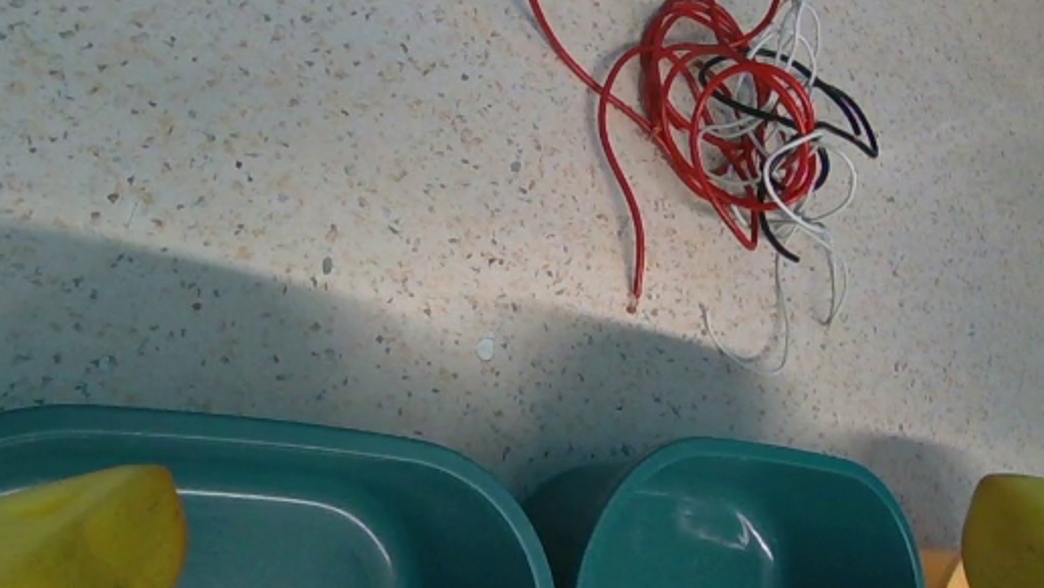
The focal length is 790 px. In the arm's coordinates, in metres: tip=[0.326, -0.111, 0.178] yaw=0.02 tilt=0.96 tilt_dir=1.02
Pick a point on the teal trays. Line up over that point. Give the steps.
Teal trays: pixel (396, 453)
Going straight down, the gripper lands at: (231, 480)
Gap right in the image: about 0.024 m
Gap up in the image: about 0.008 m
Image right, in the arm's axes = (cos(yaw), sin(yaw)) = (cos(0.02), sin(0.02)) = (1.000, 0.020)
Image up, in the arm's axes = (-sin(yaw), cos(yaw)) = (-0.020, 1.000)
Move = gap right * image right + gap up * image up = 0.024 * (1.000, 0.020) + 0.008 * (-0.020, 1.000) = (0.024, 0.008) m
New position = tip + move = (0.326, -0.111) + (0.024, 0.008) = (0.350, -0.103) m
Length of the move = sqrt(0.024^2 + 0.008^2) = 0.025 m
Lined up before moving (within 0.02 m)? 0.025 >= 0.02, so no
